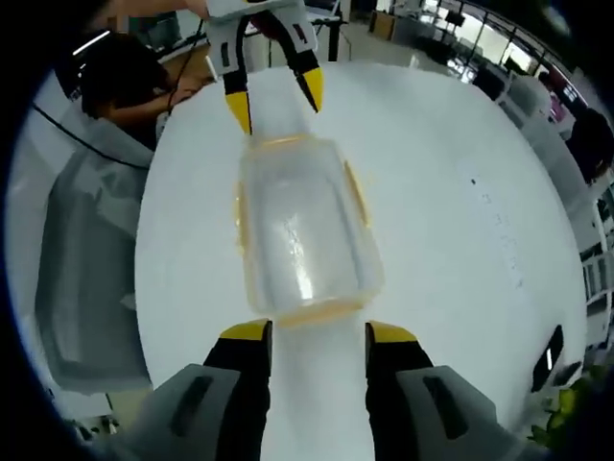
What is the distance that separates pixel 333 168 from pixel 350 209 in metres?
0.069

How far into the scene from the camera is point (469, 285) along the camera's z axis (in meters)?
0.213

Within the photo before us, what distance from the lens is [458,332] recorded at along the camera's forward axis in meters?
0.190

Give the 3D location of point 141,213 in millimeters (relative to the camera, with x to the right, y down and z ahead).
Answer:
(-294, -34, 251)

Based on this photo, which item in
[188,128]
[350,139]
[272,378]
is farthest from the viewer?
[188,128]

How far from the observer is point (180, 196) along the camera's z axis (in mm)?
261

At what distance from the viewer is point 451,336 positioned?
189 mm

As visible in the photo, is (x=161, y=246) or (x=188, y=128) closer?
(x=161, y=246)

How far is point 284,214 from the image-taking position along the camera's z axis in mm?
249

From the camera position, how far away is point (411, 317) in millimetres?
202

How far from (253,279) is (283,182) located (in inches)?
5.22

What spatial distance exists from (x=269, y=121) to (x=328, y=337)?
348 mm

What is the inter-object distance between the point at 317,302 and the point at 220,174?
8.95 inches

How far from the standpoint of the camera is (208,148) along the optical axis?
298 millimetres

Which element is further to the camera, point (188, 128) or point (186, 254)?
point (188, 128)

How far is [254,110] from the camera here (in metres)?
0.335

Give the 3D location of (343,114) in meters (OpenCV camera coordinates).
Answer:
(0.054, -0.219, 0.328)
